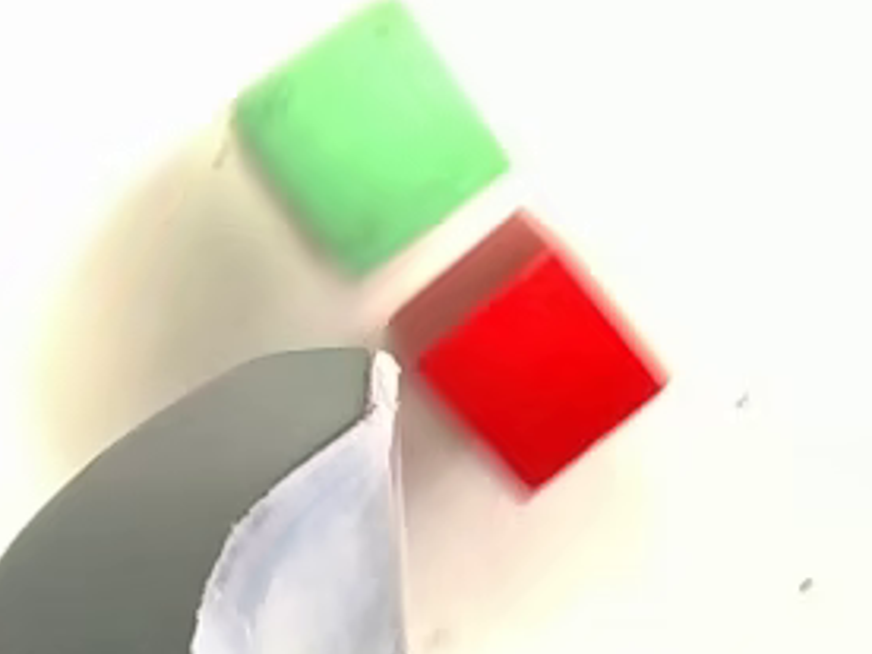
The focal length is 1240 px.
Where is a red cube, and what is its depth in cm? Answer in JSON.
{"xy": [510, 336], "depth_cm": 25.1}
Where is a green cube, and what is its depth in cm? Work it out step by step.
Location: (364, 131)
Opposite edges: (306, 52), (429, 228)
Size in the image = sqrt((429 - 306)^2 + (228 - 52)^2) = 215 px
Real size: about 4.0 cm
Depth = focal length * real size / size in the image = 1240 * 4.0 / 215 = 23.1 cm
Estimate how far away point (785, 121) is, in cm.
28.0
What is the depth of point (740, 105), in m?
0.277
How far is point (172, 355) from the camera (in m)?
0.287
